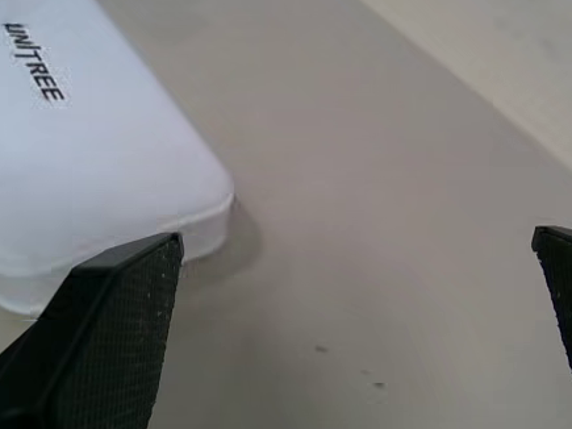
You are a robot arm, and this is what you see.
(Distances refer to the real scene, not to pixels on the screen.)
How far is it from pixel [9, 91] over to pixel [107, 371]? 15.7 cm
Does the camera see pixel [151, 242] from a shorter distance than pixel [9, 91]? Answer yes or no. yes
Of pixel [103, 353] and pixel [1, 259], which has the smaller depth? pixel [103, 353]
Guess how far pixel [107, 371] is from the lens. 6.9 cm
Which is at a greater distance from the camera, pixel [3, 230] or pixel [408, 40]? pixel [408, 40]
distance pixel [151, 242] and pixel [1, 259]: 7.6 cm
